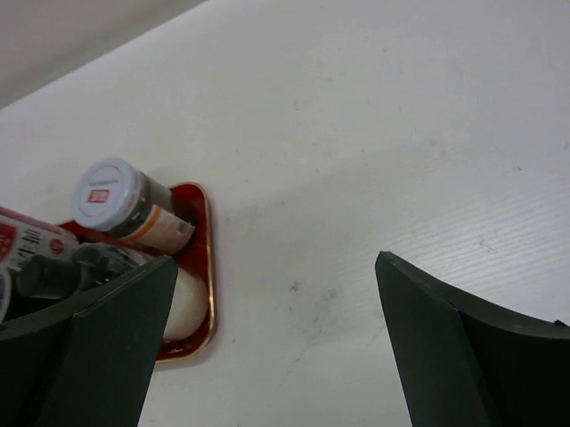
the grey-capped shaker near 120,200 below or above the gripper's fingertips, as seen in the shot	above
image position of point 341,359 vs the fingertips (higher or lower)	lower
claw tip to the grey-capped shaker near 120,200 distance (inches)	6.7
